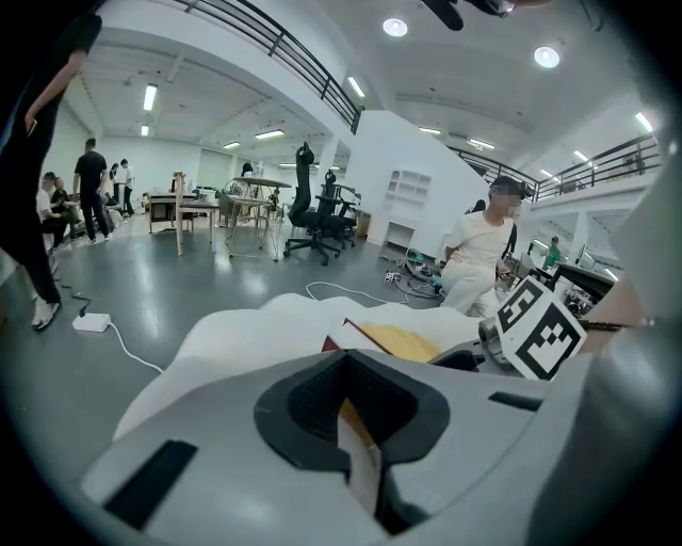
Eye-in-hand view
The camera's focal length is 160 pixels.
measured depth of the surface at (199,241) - 1.40 m
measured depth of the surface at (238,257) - 1.27 m
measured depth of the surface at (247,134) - 3.63 m
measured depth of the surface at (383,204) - 3.77 m
